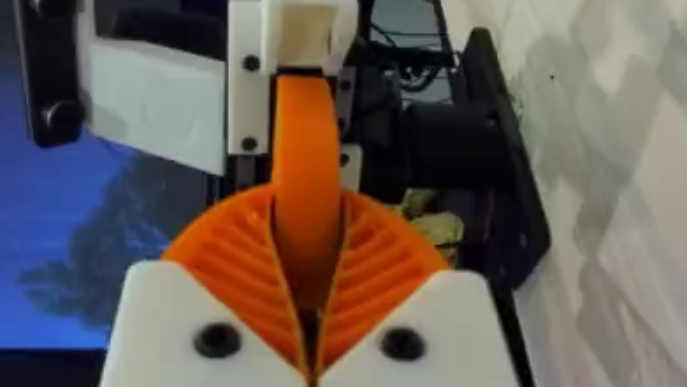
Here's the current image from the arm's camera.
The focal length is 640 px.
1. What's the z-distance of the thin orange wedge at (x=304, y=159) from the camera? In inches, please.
7.1
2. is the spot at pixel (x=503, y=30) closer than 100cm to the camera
Yes.
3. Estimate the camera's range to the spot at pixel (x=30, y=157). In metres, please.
2.206
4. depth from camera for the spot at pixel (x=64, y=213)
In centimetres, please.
214.8
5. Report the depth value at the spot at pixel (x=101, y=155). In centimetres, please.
227.3
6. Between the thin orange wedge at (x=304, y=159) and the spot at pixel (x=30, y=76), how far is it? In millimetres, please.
232
